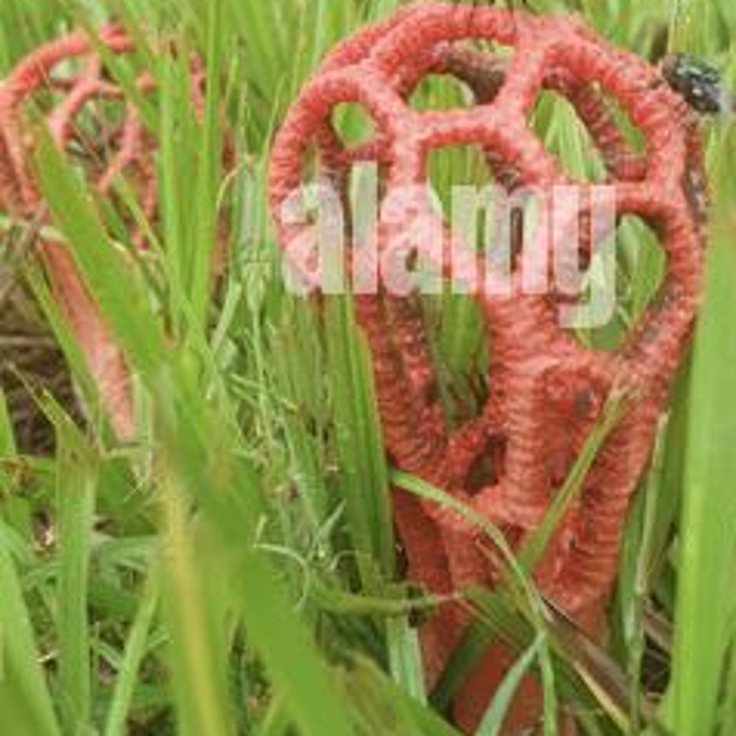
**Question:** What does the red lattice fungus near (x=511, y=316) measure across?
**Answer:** 41 mm

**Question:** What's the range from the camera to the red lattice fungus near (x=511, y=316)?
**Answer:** 254 mm

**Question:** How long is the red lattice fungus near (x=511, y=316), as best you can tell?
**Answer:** 73 mm

